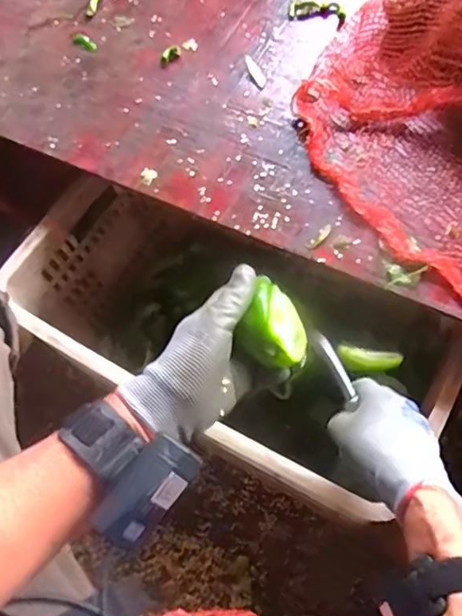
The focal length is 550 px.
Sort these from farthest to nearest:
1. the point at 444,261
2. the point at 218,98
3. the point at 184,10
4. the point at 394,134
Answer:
the point at 184,10 → the point at 218,98 → the point at 394,134 → the point at 444,261

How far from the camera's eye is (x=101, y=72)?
0.696m

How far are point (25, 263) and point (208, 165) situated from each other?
0.817ft

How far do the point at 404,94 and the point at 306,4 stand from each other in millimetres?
207

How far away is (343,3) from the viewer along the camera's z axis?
2.256ft

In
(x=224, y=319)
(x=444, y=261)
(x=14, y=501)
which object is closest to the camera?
(x=14, y=501)

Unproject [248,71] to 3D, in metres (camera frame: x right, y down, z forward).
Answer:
(0.023, -0.285, 0.662)

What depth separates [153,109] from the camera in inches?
25.84

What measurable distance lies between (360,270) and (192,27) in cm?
41.0

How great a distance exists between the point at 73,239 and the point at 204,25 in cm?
32.3

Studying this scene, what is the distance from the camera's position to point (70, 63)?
2.309ft

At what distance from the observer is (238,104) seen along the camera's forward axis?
64.4cm

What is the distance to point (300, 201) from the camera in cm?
57.7

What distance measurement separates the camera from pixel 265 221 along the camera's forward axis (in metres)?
0.570

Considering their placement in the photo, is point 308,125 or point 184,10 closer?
point 308,125

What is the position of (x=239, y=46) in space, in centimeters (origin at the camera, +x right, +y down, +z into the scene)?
(1.2, -32.5, 68.6)

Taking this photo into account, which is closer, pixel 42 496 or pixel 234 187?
pixel 42 496

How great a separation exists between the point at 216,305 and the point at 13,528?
0.633 feet

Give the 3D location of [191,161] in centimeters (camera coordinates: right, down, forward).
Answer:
(-4.2, -16.2, 61.6)

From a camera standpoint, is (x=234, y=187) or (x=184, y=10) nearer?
(x=234, y=187)

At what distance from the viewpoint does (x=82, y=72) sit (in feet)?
2.295

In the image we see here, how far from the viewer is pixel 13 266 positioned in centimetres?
67.4

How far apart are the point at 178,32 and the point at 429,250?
1.444 feet
